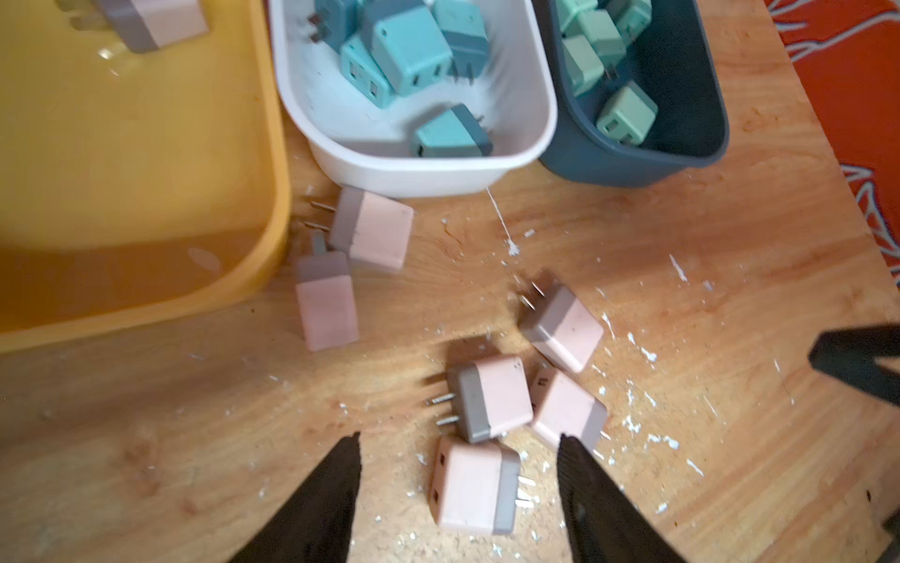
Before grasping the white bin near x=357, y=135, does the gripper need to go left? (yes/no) Yes.
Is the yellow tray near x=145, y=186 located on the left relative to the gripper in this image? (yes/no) Yes.
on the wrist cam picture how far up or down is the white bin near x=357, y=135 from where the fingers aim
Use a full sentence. To bring the jaws onto the white bin near x=357, y=135 vertically in the wrist view, the gripper should travel 6.8 cm up.
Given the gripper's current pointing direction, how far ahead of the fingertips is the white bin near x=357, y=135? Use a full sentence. Moving straight along its axis, the tool tip reaches the level of the white bin near x=357, y=135 after 17.8 cm.
